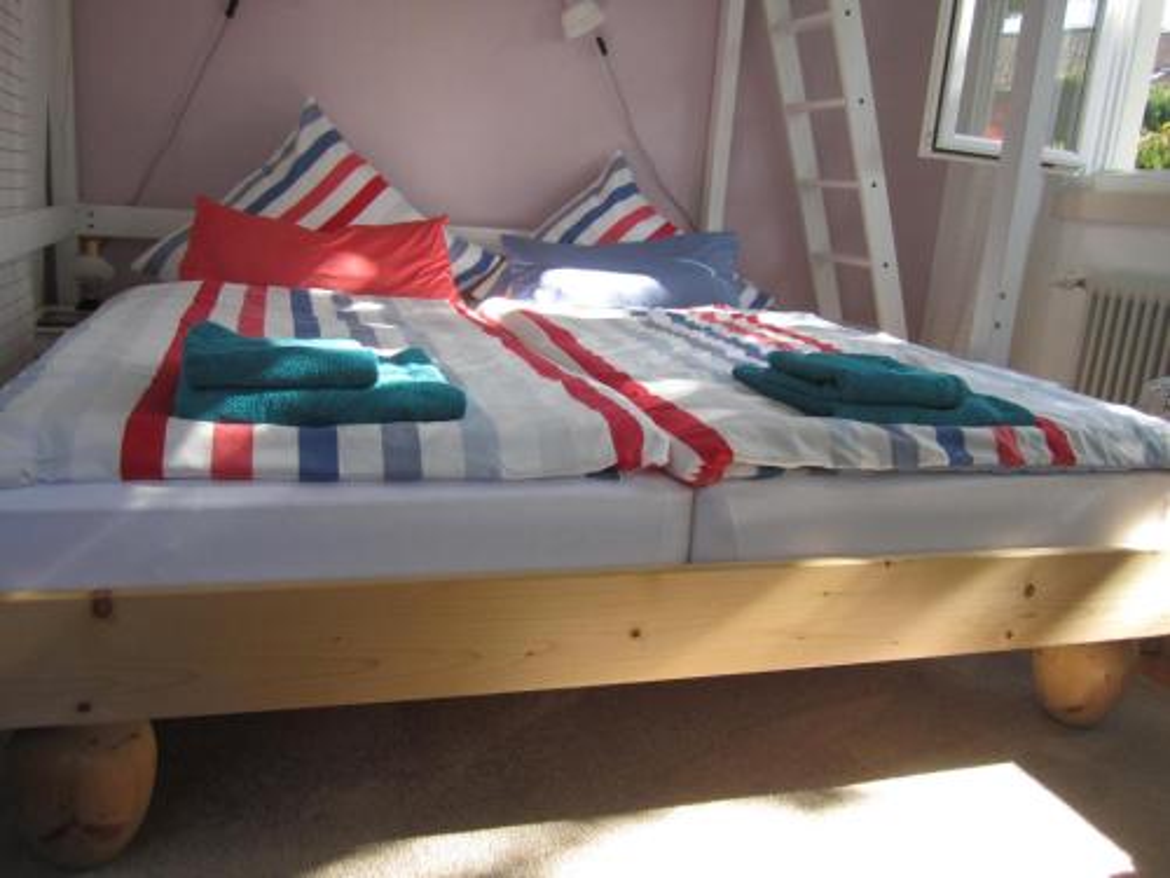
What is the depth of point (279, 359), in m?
1.431
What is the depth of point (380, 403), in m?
1.395
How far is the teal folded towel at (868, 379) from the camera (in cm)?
169.1
